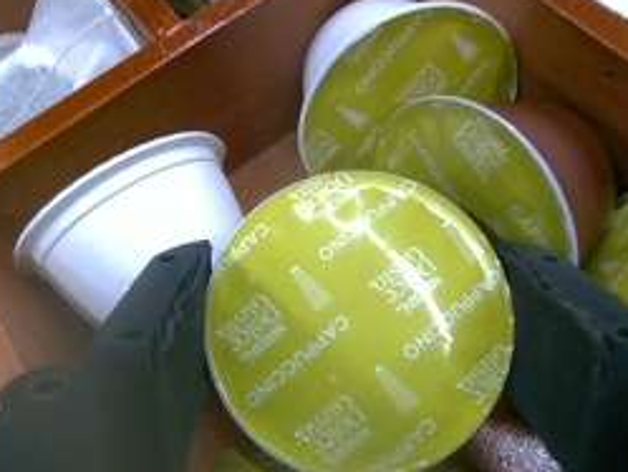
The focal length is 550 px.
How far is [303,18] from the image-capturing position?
0.13 meters

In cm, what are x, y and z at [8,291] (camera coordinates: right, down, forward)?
(-6.1, 1.1, 10.7)

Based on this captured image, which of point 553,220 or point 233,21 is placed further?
point 233,21

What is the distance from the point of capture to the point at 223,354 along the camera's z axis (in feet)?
0.28

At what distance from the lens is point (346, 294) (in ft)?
0.27

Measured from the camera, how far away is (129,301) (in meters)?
0.08

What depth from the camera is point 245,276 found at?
0.09 metres

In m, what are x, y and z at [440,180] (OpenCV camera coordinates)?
(0.026, -0.012, 0.116)

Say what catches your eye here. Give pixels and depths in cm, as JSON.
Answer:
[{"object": "yellow-green foil lid", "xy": [339, 364], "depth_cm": 8.1}]

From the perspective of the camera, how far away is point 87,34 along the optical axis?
0.13m

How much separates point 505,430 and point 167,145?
0.10m

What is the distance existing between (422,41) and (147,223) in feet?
0.22

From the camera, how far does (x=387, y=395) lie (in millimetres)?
80

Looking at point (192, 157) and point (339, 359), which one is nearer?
point (339, 359)

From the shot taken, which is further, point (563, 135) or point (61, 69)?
point (61, 69)

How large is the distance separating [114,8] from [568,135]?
0.10m

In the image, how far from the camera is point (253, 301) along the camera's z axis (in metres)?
0.08

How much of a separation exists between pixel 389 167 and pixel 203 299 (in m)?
0.06
